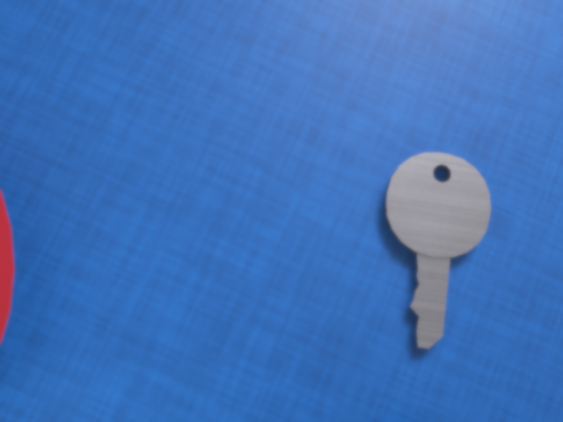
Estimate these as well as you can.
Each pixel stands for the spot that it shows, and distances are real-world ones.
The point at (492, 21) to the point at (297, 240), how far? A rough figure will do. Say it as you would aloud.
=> three inches
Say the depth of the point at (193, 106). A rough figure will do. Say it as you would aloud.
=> five inches
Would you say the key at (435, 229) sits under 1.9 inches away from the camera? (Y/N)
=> N
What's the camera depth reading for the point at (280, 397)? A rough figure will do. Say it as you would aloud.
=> four inches
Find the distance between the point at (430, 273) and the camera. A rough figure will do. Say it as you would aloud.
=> five inches
